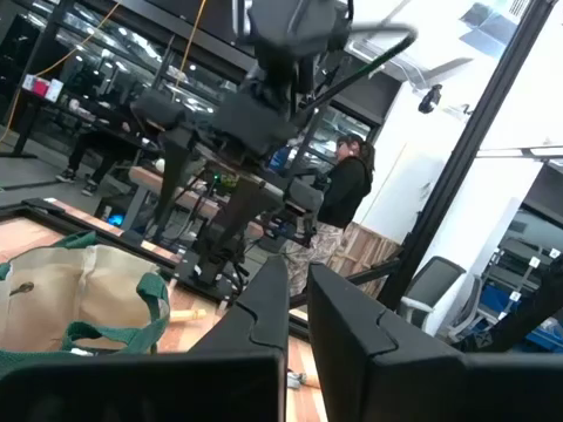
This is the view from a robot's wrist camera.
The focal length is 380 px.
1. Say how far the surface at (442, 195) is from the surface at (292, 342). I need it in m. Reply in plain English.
Roughly 0.801 m.
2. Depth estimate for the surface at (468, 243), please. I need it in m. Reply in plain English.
3.698 m, roughly.
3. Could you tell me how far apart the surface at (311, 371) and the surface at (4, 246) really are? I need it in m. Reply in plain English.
Estimated: 0.661 m.
